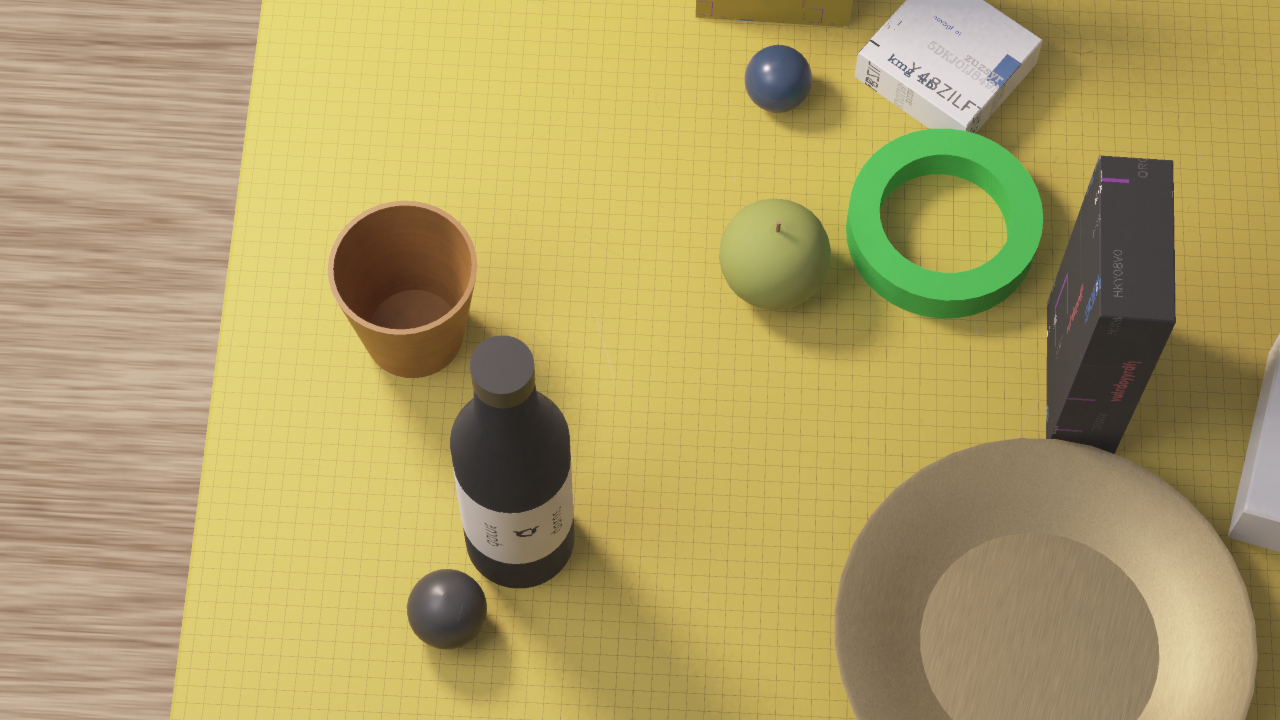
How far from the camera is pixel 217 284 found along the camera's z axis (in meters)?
2.25

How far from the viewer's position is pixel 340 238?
4.529 feet

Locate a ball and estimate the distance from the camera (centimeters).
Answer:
(446, 609), 134.0 centimeters

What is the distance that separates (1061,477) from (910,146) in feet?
0.71

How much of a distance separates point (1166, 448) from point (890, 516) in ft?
0.55

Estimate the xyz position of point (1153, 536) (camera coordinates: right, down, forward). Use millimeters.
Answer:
(279, 96, 1389)

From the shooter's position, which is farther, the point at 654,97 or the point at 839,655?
the point at 654,97

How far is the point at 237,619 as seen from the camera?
1380mm

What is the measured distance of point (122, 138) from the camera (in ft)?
7.58

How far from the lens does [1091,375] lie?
132.7 cm

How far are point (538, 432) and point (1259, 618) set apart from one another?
1.391 feet

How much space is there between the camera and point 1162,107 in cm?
151.5

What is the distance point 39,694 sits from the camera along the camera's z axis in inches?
82.51

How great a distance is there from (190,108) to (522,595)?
105.9cm

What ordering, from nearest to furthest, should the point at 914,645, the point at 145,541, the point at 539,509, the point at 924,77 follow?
the point at 539,509, the point at 914,645, the point at 924,77, the point at 145,541

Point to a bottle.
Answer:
(512,470)

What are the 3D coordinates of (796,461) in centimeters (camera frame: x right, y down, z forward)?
(8.7, 5.6, 142.0)

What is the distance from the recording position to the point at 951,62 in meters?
1.49

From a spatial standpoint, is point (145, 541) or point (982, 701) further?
point (145, 541)
